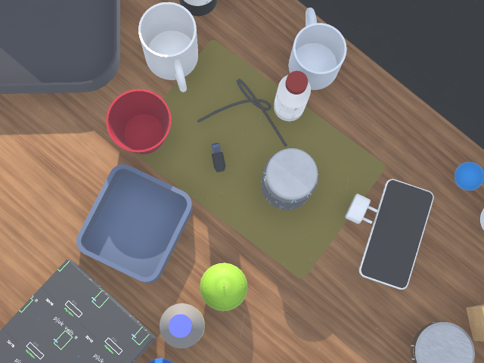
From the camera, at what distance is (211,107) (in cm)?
119.4

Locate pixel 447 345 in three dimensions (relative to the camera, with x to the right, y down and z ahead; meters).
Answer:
(0.289, 0.232, 1.107)

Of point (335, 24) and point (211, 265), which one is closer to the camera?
point (211, 265)

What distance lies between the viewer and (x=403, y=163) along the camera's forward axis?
118.7 centimetres

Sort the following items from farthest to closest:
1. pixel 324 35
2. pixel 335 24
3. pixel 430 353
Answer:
pixel 335 24 > pixel 324 35 > pixel 430 353

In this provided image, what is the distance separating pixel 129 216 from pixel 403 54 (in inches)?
39.04

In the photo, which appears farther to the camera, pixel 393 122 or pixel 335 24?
pixel 335 24

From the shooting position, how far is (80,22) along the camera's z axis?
1209mm

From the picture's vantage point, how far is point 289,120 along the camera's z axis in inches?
46.82

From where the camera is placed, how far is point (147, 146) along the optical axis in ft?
3.859

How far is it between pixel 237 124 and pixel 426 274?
35.9cm

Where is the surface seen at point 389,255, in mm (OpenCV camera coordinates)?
(217, 108, 1154)

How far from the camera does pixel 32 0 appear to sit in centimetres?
121.3

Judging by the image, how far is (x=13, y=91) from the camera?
1.176 meters

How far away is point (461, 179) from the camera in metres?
1.151

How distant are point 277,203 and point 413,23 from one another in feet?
2.591

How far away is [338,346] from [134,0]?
0.610 m
